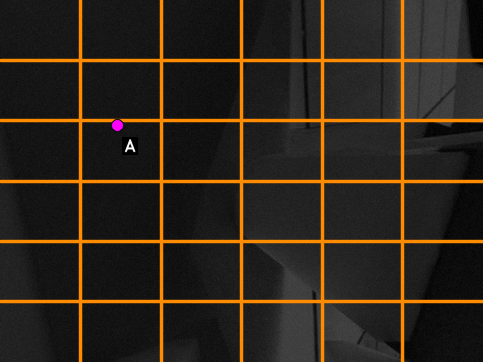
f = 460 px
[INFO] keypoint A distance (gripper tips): 2.2 inches
